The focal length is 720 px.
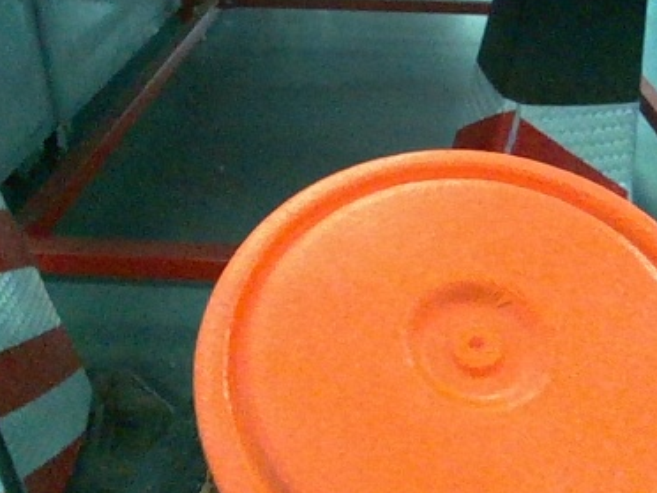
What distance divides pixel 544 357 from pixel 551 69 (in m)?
0.486

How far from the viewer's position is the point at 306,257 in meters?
0.069

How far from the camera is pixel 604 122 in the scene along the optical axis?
0.529 metres

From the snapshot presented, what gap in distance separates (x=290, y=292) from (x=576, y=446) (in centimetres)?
2.9

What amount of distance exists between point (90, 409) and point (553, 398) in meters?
0.854

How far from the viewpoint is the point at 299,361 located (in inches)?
2.57

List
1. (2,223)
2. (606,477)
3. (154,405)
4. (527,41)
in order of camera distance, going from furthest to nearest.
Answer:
(154,405) → (2,223) → (527,41) → (606,477)

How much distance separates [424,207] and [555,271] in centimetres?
1.4

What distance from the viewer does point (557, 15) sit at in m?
0.494

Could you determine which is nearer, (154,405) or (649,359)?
(649,359)

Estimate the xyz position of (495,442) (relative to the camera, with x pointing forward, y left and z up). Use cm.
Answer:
(6.3, -1.5, -1.7)

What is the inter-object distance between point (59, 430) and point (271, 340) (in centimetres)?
73.3

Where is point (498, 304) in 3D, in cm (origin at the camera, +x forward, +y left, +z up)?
(6.6, -1.6, -0.5)

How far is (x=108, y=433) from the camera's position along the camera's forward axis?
83.3 cm

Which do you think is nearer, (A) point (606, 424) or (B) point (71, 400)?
(A) point (606, 424)

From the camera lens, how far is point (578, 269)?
0.067 meters

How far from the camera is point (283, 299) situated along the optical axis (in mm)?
67

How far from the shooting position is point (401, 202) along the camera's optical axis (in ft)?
0.229

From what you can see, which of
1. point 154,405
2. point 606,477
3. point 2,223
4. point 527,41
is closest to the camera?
point 606,477

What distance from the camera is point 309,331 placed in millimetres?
66

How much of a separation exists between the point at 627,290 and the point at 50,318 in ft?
2.418

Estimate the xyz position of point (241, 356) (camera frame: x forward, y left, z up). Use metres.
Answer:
(0.066, 0.008, -0.010)

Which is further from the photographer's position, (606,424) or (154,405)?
(154,405)
